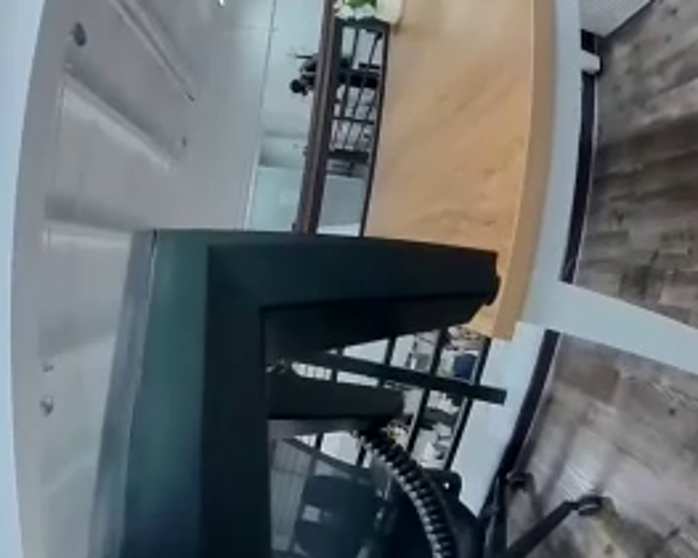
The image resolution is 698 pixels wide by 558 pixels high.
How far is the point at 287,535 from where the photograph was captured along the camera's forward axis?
4.080 feet

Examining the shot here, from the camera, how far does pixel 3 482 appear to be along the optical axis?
1.302m

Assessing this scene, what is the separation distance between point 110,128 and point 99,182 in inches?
26.87

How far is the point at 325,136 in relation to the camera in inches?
58.65

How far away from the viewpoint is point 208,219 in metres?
6.622

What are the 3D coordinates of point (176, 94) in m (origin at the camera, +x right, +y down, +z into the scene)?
(-2.491, -3.061, 5.972)

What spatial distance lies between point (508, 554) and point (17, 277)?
6.924ft

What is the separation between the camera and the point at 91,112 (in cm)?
383.4

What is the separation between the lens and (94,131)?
156.54 inches

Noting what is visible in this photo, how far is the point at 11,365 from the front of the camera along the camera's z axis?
1329mm

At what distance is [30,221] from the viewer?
1.440 metres

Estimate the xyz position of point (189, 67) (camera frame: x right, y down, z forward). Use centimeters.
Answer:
(-224.4, -346.8, 597.0)

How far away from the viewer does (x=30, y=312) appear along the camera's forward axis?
4.818 feet

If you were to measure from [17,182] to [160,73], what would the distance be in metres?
5.000

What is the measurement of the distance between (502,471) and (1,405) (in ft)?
7.312

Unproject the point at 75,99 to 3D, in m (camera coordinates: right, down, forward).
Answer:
(-2.556, -2.007, 3.437)
